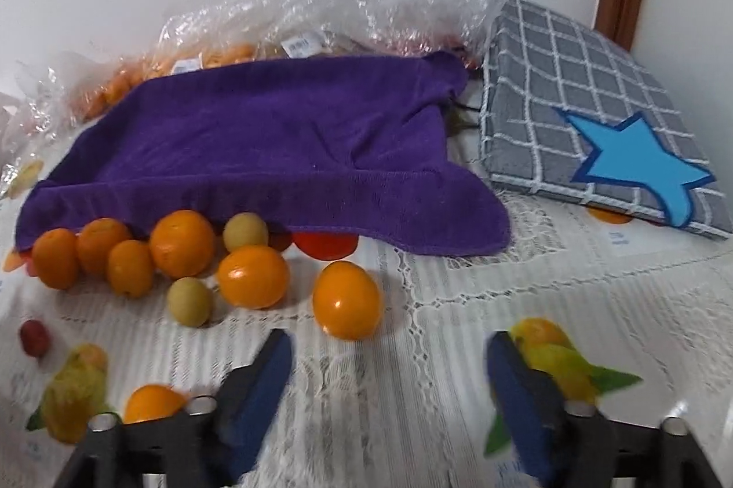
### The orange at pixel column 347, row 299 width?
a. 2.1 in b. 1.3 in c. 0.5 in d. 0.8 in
b.

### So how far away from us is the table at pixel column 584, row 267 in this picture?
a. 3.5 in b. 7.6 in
b.

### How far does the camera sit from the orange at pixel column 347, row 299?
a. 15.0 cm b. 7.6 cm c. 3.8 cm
a.

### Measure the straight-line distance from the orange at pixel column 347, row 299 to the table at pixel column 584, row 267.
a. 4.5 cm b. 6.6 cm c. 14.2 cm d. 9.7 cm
c.

